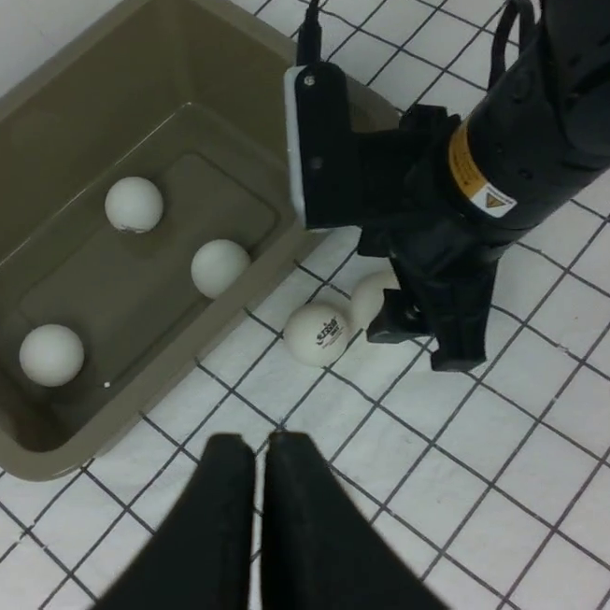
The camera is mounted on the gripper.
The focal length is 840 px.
- Not the length, the width: how wide is the ball at pixel x=53, y=349? I need it in cm.
- 3.9 cm.
